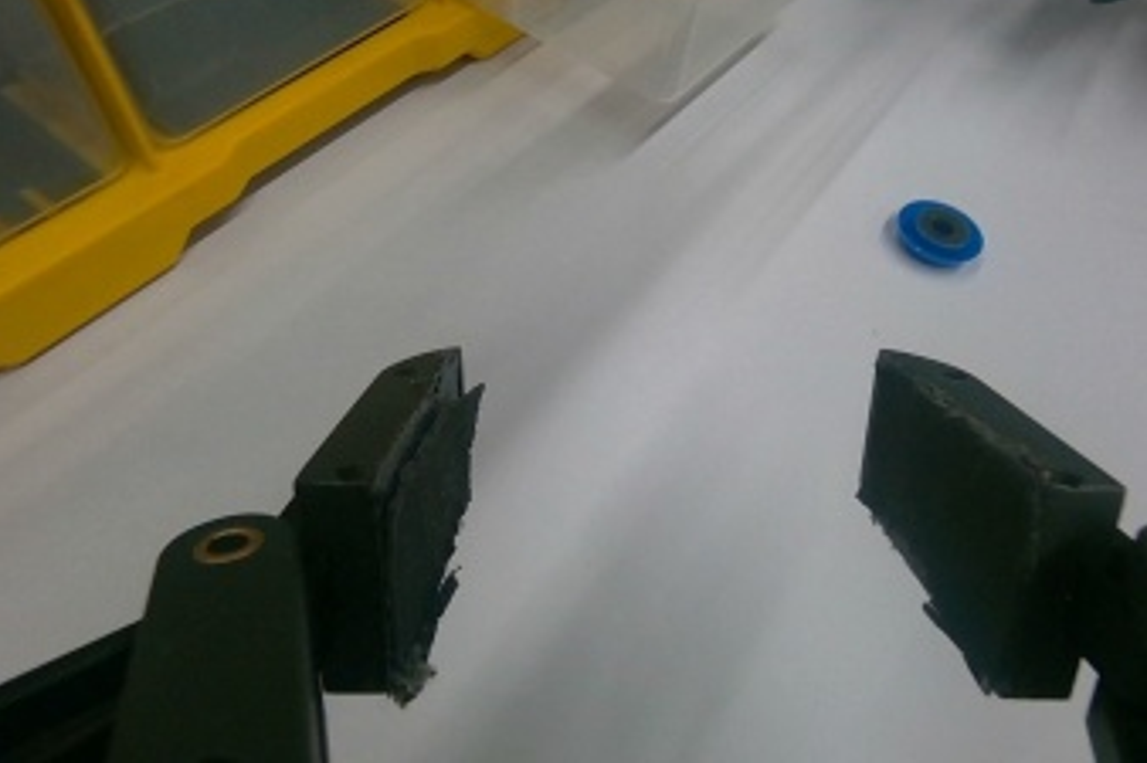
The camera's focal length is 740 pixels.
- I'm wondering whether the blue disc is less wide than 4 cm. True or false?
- True
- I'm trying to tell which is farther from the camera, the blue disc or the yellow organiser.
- The blue disc, it's more distant.
